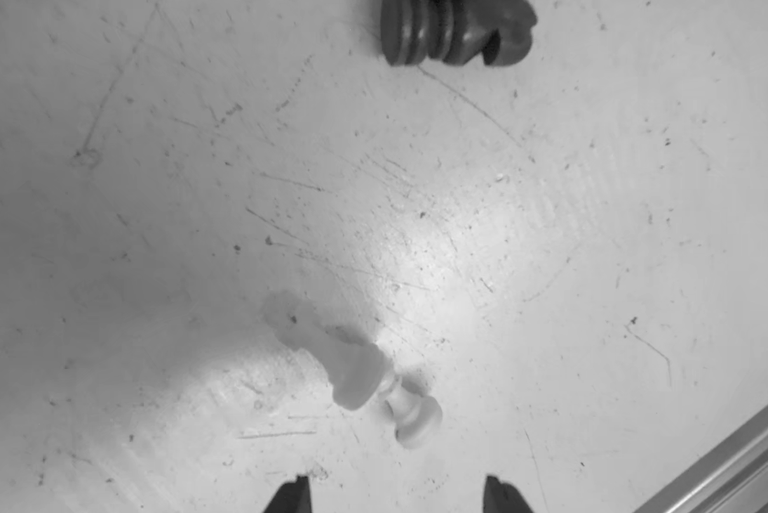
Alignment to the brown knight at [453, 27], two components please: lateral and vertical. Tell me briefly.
Correction is 14 mm to the right and 81 mm up.
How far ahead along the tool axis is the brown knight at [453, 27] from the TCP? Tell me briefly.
Estimated 54 mm.
